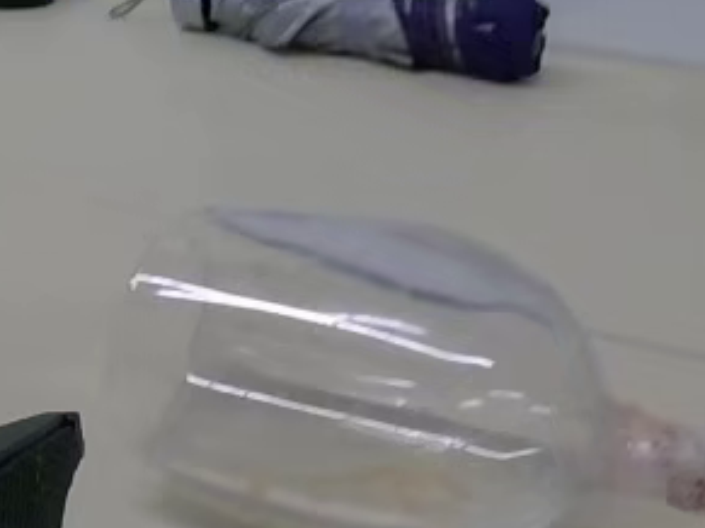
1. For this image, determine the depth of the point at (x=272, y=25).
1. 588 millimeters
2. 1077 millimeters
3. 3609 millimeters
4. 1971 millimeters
1
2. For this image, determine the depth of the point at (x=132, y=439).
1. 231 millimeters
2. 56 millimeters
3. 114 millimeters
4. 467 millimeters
1
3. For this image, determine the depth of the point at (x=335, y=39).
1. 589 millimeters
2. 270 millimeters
1
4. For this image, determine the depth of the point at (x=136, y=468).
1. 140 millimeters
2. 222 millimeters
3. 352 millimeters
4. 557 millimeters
2
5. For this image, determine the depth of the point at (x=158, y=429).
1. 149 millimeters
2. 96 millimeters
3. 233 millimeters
3
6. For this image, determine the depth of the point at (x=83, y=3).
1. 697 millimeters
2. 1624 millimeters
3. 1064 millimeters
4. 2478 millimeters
1
